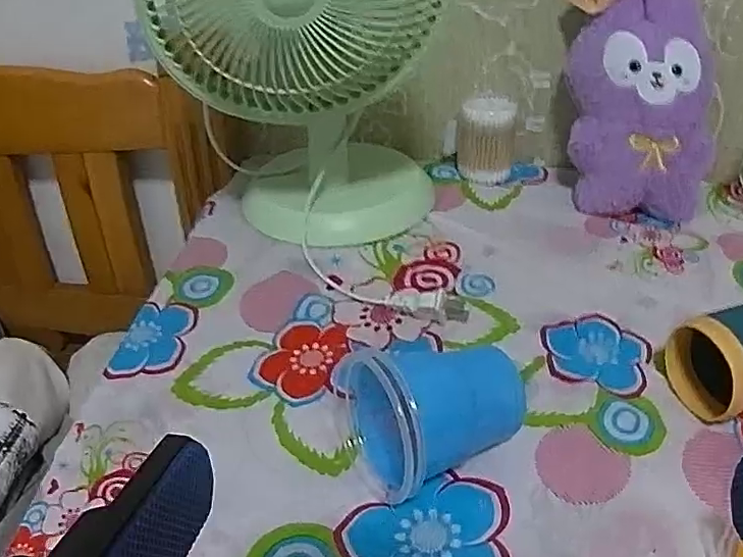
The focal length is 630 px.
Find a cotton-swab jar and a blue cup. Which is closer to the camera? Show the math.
Cotton-swab jar: at (488, 137), depth ≈ 58.6 cm
Blue cup: at (437, 417), depth ≈ 28.5 cm
Depths: 28.5 < 58.6
Closer to the camera: blue cup
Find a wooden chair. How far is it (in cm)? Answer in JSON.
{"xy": [24, 193], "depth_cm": 63.7}
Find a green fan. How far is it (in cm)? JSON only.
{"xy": [300, 30], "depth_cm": 36.7}
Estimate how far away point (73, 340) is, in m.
0.751
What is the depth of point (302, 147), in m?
0.642
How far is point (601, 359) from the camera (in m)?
0.402
